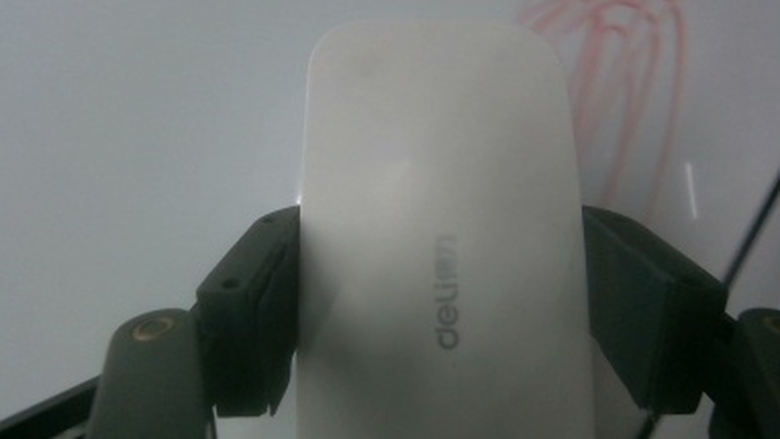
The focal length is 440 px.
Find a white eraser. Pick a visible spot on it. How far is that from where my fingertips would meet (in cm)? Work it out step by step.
Where the fingertips would meet: pixel (436, 239), depth ≈ 11.4 cm
White eraser: pixel (444, 337), depth ≈ 8.8 cm
Forward = object depth - fingertip depth = 8.8 - 11.4 = -2.6 cm
Right of the fingertips ≈ -0.1 cm
Down from the fingertips ≈ 1.8 cm
Total distance = sqrt(forward^2 + right^2 + down^2) = sqrt((-2.6)^2 + (-0.1)^2 + 1.8^2) = 3.2 cm
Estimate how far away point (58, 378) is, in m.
0.12
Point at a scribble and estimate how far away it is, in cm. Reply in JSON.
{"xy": [619, 15], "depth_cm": 13.6}
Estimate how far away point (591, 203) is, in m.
0.13
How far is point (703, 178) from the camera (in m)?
0.13
